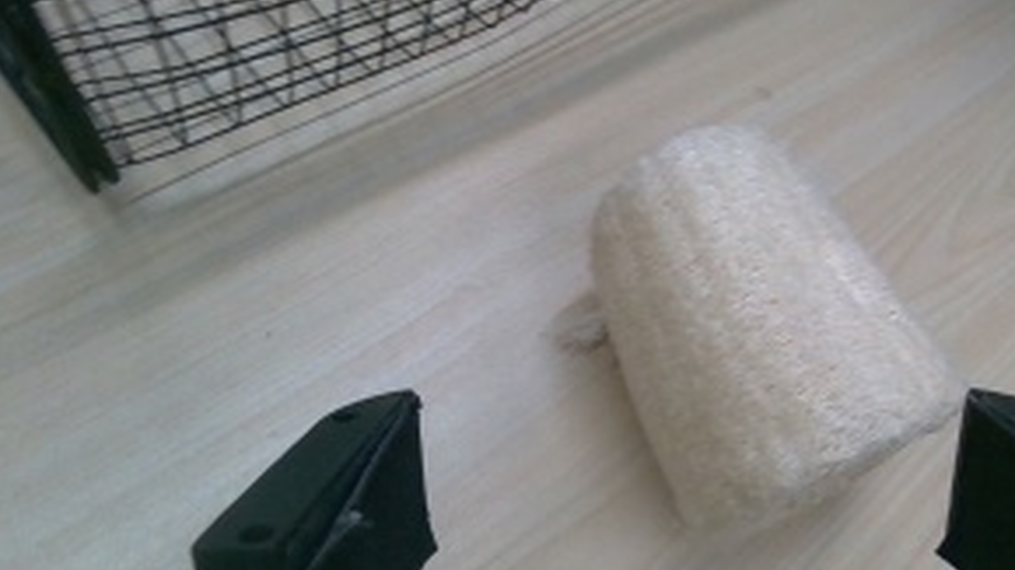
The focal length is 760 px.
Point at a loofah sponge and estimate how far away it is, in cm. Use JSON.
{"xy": [789, 375], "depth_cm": 14.3}
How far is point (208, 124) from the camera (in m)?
0.188
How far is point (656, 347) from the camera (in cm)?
15.8
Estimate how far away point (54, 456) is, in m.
0.153
